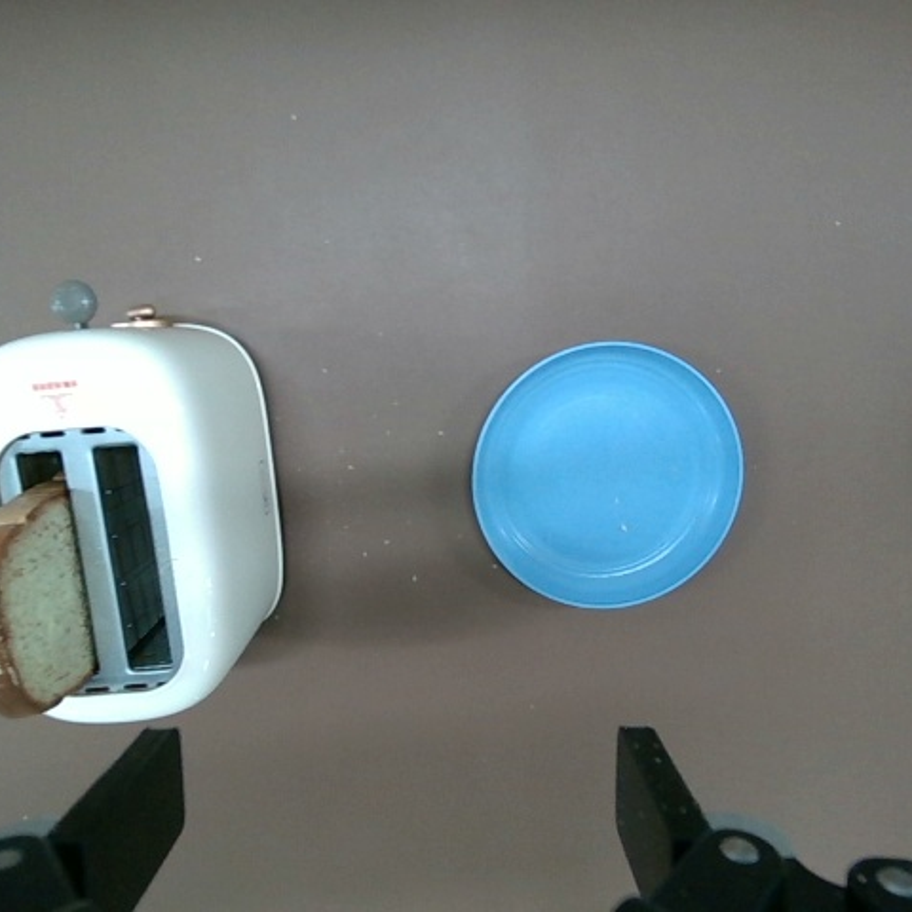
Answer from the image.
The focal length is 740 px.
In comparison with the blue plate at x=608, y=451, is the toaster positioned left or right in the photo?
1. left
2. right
1. left

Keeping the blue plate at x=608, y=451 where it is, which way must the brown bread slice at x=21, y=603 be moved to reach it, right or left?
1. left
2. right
2. right

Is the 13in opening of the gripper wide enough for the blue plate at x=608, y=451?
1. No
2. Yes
2. Yes

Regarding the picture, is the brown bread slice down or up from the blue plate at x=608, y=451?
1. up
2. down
2. down

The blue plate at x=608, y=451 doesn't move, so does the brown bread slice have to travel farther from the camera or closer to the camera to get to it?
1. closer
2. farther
2. farther

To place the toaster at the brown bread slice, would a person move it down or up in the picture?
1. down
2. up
1. down

